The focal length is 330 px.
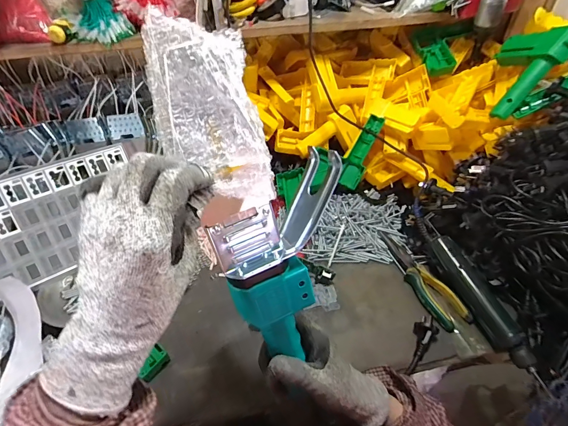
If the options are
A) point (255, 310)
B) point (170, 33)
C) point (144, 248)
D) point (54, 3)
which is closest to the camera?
point (144, 248)

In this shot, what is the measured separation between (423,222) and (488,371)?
2.732ft

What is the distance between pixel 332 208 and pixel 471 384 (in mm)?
933

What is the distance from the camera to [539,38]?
0.54m

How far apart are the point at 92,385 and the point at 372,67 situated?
2.494ft

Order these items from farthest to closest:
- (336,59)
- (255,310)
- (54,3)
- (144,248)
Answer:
(336,59) > (54,3) > (255,310) > (144,248)

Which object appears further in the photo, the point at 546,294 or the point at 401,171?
the point at 401,171

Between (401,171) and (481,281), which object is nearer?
(481,281)

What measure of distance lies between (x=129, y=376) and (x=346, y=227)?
48.5cm

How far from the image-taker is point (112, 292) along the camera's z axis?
197 mm

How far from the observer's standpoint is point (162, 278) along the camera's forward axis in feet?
0.66

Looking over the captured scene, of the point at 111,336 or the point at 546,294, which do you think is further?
the point at 546,294

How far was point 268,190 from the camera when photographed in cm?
27.6

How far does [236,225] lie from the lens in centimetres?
27.6

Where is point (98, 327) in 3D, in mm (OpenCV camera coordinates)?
(-119, 73, 205)

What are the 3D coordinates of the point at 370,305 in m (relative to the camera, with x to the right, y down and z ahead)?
(0.139, 0.150, 0.546)

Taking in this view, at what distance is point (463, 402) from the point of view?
1.17 meters

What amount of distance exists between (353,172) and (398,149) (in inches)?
3.72

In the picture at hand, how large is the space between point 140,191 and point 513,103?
1.886 ft

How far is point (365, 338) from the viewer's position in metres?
0.51

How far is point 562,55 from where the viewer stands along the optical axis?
1.663 feet

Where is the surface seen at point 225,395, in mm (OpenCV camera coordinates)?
(-84, 256, 459)

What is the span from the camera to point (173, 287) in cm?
21.5
